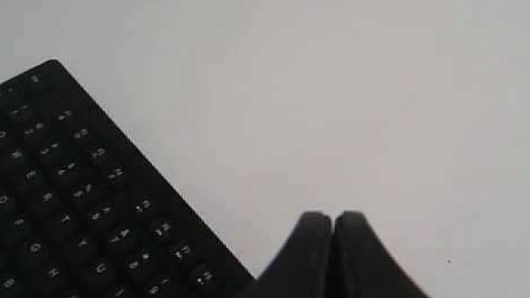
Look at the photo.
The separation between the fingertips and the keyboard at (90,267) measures 21.7 cm.
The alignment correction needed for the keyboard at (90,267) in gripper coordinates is 12.1 cm left and 9.8 cm down.
